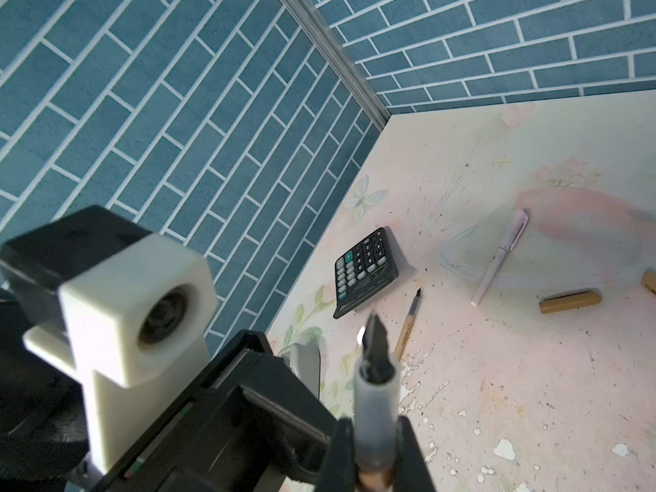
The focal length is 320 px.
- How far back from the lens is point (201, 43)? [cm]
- 58.4 cm
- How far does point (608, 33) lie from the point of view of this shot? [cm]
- 36.1 cm
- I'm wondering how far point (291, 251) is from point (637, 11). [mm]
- 660 mm
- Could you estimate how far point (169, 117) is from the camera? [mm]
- 580 mm
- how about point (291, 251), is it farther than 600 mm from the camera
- yep
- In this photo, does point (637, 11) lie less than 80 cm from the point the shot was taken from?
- yep
